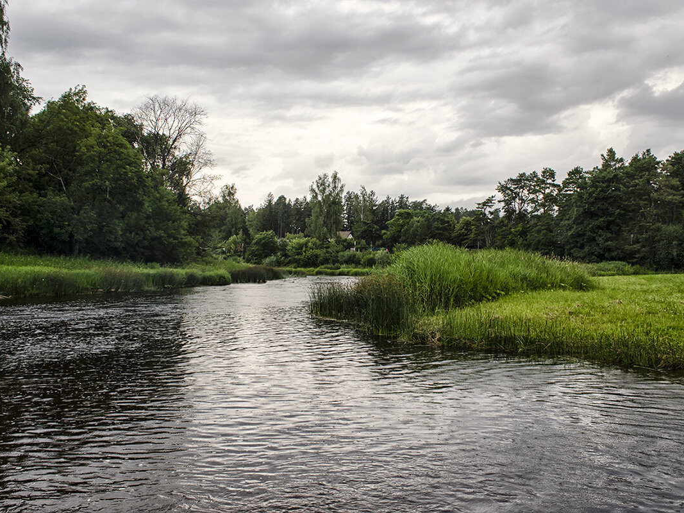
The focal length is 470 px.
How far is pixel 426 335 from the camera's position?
1221 centimetres

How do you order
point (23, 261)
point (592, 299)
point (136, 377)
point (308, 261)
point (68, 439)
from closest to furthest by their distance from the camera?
point (68, 439) → point (136, 377) → point (592, 299) → point (23, 261) → point (308, 261)

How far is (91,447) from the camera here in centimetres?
535

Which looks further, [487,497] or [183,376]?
[183,376]

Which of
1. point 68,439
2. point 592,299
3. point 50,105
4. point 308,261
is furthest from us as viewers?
point 308,261

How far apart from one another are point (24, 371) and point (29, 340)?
3671 millimetres

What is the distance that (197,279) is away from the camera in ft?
124

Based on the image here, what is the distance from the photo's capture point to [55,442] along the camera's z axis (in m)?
5.52

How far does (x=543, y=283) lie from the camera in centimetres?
1909

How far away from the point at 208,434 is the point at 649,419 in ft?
18.6

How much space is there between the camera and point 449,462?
5.00 m

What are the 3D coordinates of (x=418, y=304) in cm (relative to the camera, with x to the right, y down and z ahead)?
(230, 145, 1417)

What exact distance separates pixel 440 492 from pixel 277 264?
7348 centimetres

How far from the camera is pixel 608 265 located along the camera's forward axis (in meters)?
47.4

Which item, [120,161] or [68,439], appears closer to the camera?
[68,439]

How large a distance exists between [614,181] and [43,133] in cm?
5623

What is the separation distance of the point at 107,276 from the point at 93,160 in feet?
49.8

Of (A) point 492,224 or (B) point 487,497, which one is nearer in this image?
(B) point 487,497

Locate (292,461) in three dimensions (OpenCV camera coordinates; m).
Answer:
(-0.53, 2.18, 5.02)

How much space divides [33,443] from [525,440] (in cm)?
575

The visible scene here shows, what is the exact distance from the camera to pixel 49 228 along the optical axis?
34.5 metres

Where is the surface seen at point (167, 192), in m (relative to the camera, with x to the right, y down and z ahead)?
(-16.82, -6.20, 45.32)

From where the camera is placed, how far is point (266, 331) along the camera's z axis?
1441 centimetres
